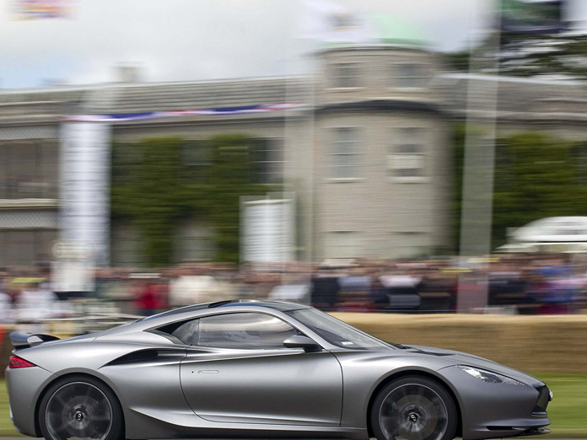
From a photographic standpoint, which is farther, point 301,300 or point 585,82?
point 585,82

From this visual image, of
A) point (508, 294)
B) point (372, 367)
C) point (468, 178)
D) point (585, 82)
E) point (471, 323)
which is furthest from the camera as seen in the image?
point (585, 82)

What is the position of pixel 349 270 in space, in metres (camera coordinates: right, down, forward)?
(1.12, 1.00, 19.64)

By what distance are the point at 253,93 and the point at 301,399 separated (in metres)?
31.2

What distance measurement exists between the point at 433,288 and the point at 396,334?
536 centimetres

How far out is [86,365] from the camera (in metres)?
7.82

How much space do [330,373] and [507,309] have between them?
425 inches

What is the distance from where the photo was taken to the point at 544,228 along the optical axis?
27581 millimetres

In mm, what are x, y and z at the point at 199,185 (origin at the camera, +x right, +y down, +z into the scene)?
(-3596, -1306, 37442)

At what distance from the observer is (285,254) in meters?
24.7

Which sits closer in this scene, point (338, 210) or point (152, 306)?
point (152, 306)

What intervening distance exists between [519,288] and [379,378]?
10.8 meters

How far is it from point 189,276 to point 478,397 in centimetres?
1210

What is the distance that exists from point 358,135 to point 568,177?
26.4 ft

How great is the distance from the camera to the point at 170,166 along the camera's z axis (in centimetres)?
3782

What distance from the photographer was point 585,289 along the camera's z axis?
57.0 ft

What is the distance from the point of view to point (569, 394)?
37.9 feet

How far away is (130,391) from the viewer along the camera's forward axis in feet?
25.3

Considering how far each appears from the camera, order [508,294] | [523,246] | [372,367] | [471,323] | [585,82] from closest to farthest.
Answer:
[372,367], [471,323], [508,294], [523,246], [585,82]

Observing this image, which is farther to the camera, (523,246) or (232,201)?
(232,201)

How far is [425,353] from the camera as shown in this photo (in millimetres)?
7794

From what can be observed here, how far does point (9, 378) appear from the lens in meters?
8.09

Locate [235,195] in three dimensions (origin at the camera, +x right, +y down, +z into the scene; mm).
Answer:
(-2190, -942, 37145)
